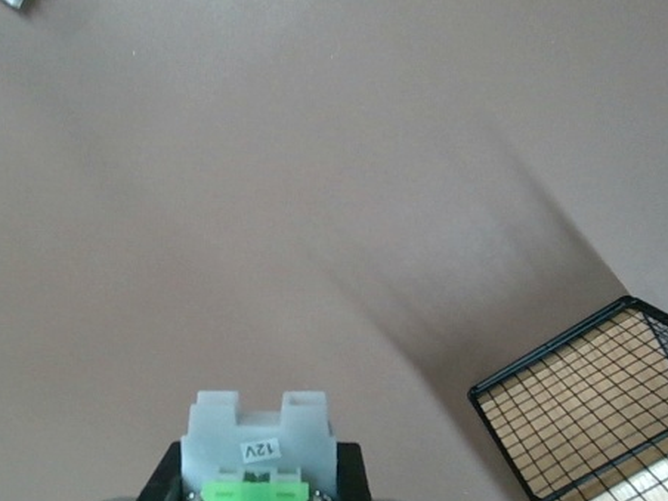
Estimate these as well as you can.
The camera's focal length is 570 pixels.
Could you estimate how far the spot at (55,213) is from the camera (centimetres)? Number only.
45.2
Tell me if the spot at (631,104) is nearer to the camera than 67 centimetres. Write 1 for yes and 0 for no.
1
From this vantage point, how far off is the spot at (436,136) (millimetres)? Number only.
455
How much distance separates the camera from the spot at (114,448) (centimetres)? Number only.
50.0
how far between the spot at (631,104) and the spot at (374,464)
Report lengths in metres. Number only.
0.366
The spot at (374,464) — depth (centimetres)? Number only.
51.5
